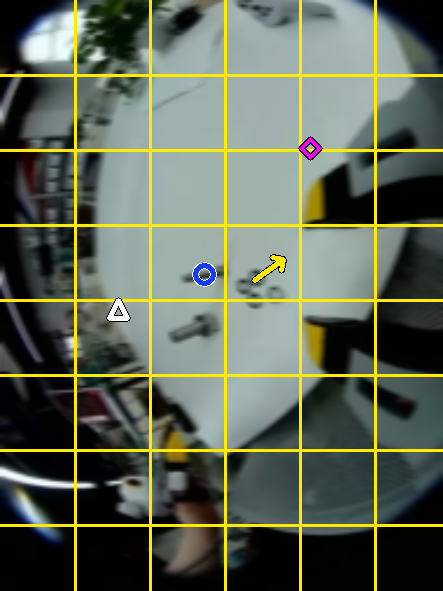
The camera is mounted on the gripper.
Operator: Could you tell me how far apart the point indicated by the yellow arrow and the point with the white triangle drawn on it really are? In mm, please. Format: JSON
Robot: {"value_mm": 752}
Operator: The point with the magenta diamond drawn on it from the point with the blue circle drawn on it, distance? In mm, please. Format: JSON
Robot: {"value_mm": 184}
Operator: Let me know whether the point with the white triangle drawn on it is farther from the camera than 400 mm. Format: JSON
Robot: {"value": true}
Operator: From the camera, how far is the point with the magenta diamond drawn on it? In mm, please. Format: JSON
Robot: {"value_mm": 139}
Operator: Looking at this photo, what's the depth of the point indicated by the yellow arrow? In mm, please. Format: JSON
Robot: {"value_mm": 190}
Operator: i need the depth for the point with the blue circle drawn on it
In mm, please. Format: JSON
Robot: {"value_mm": 231}
